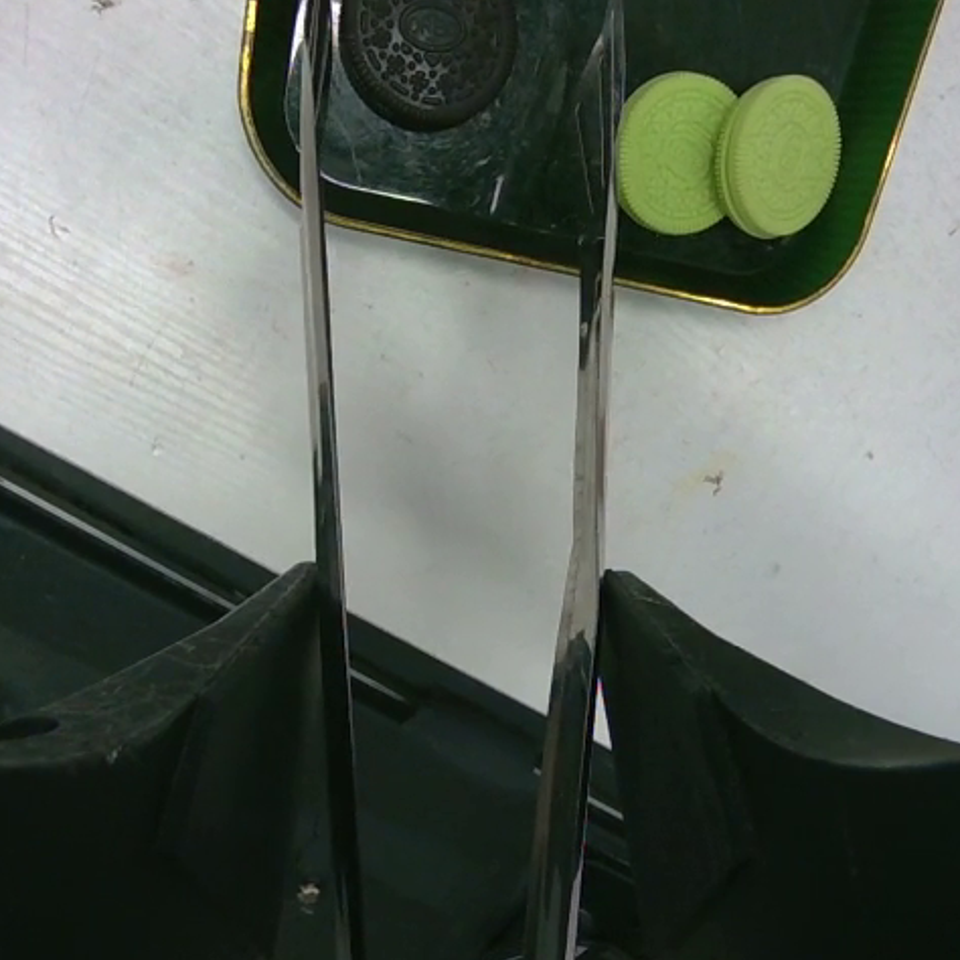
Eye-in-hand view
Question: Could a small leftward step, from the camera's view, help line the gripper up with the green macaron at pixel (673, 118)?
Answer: no

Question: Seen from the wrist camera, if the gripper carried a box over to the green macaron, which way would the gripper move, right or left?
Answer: right

